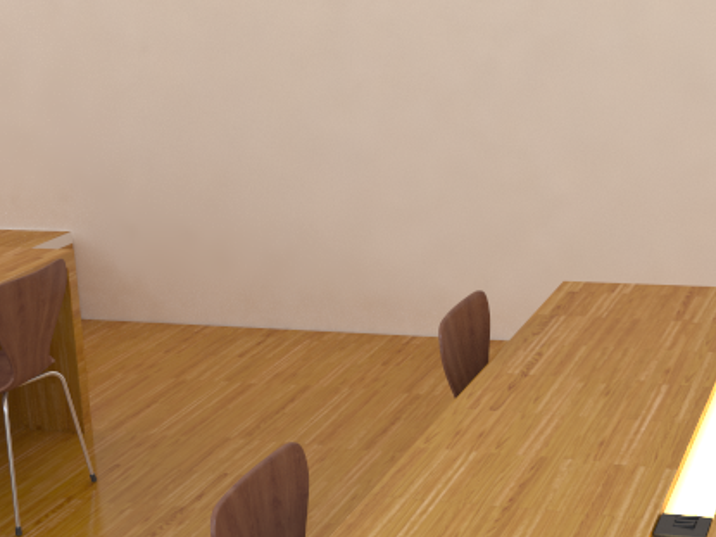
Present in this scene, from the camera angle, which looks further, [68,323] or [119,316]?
[119,316]

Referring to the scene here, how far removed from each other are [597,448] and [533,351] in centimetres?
66

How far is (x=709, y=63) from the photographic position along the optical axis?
530 centimetres

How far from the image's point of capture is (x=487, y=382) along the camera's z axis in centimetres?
335

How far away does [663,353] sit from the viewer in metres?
3.49

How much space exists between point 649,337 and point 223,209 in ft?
9.15

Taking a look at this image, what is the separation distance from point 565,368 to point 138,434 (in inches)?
77.7

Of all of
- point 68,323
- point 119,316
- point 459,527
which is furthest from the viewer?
point 119,316

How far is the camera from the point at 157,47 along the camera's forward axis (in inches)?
237

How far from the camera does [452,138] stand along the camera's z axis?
5696 mm

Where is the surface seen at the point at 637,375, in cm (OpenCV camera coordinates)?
(61, 24, 334)

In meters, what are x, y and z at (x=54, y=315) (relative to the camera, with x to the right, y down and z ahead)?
(-0.86, 0.13, 4.37)

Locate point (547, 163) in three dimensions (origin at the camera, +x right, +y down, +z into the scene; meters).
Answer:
(0.69, -0.38, 5.59)

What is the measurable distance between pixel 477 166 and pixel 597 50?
622 millimetres

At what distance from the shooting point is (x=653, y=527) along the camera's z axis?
2.54 metres

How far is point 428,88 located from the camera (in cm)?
568

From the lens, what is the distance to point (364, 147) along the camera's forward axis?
19.1 feet

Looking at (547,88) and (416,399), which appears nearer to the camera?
(416,399)

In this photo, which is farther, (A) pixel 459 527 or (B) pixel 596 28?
(B) pixel 596 28

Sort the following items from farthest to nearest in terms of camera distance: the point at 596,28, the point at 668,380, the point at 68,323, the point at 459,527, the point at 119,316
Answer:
the point at 119,316 > the point at 596,28 > the point at 68,323 > the point at 668,380 > the point at 459,527

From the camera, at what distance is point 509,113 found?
5.60 m

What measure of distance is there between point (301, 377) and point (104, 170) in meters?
1.37

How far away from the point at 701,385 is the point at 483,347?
26.5 inches
